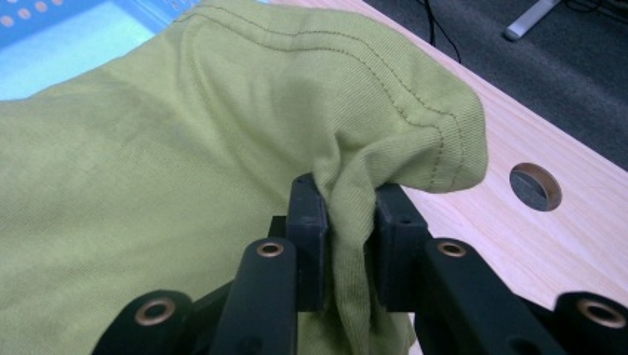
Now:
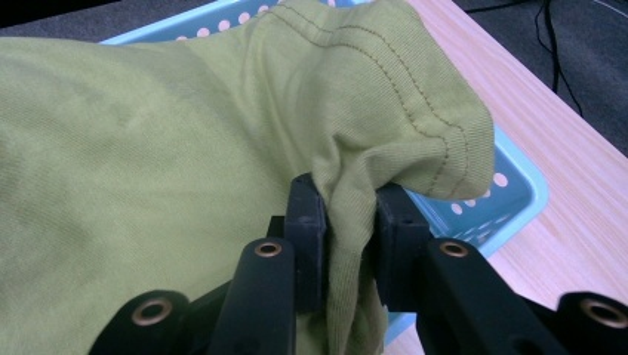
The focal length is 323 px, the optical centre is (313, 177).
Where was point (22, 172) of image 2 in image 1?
out of view
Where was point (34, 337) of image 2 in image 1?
out of view
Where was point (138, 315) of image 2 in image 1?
on the gripper
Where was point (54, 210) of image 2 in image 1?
out of view
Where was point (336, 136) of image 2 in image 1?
moved
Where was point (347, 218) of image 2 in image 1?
moved
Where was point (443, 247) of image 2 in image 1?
on the gripper
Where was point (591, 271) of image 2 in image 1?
hidden
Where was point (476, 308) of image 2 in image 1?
on the gripper
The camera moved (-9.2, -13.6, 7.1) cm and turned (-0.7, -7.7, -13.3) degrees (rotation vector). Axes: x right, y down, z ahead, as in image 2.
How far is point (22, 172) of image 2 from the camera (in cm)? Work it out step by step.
In image 1: out of view, so can't triangulate
Estimated depth ≈ 8.6 cm
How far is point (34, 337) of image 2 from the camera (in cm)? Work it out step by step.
In image 1: out of view, so can't triangulate
Estimated depth ≈ 8.1 cm
